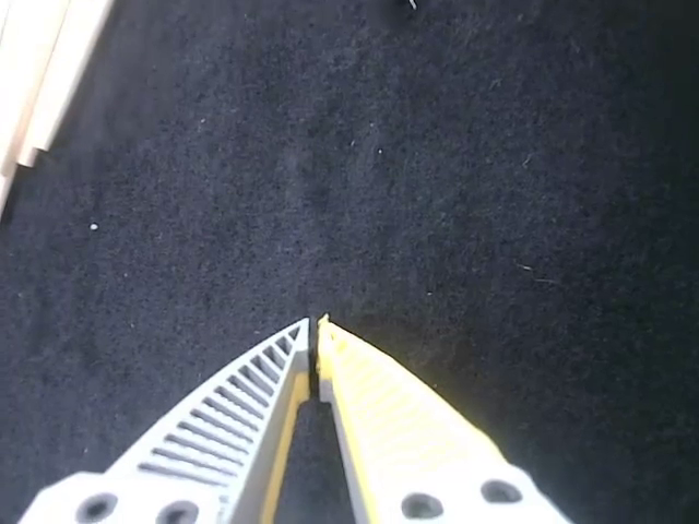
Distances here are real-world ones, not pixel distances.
Distance, the point at (x=656, y=408) to the point at (x=344, y=93)? Tell me briefly.

approx 4.7 inches

What depth does the camera see the point at (x=344, y=93) at? Tell me briefly.

Close to 5.7 inches.

Estimate how far from the lens the point at (x=639, y=321) is. Answer in a sentence.

The depth is 5.1 inches.

If you stretched a string from the point at (x=329, y=111) straight to the point at (x=400, y=424), how long would it be? Tell me briefly.

Looks like 3.6 inches.

In this picture, how far from the camera is the point at (x=84, y=228)? Tell me briefly.

Close to 6.0 inches.

Is the point at (x=400, y=424) nearer than 6 inches to the camera or not? (yes/no)

yes

